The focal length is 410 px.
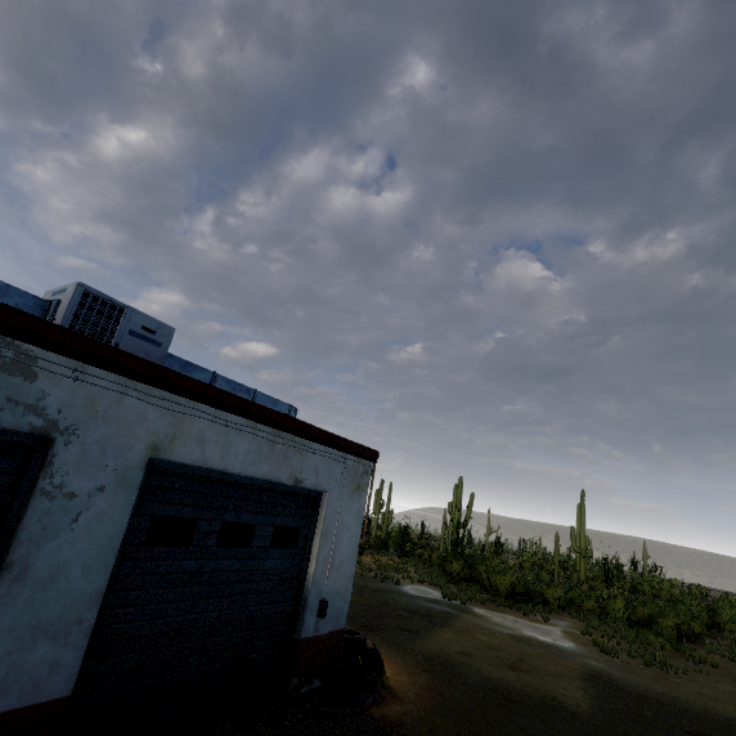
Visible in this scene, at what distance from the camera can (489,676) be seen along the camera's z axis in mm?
10447

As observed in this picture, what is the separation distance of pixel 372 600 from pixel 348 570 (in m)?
10.2

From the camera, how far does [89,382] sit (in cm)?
425

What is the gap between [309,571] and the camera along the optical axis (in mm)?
7259

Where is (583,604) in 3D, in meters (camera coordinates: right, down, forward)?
(12.63, 13.93, 24.78)

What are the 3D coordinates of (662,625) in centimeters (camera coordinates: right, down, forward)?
(1459, 1287, 2109)

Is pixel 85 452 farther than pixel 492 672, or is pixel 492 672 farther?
pixel 492 672

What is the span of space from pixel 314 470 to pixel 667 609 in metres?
23.9

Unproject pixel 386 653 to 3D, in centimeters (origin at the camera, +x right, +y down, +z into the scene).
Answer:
(44, 711, 1035)

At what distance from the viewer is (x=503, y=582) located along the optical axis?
23.1m

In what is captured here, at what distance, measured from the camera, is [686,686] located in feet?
44.3

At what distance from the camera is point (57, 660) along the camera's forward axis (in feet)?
13.1

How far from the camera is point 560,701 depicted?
31.2ft

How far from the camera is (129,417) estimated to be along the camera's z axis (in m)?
4.61

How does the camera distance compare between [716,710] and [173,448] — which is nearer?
[173,448]

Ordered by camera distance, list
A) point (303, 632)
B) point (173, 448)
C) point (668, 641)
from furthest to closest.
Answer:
1. point (668, 641)
2. point (303, 632)
3. point (173, 448)

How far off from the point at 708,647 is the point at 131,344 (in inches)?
1147

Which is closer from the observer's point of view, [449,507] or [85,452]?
[85,452]

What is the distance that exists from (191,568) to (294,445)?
2269 mm

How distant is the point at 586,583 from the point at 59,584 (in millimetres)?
52619

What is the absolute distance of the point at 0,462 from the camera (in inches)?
148

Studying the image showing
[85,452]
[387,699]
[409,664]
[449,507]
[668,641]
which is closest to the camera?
[85,452]

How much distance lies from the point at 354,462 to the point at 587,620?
20885 mm
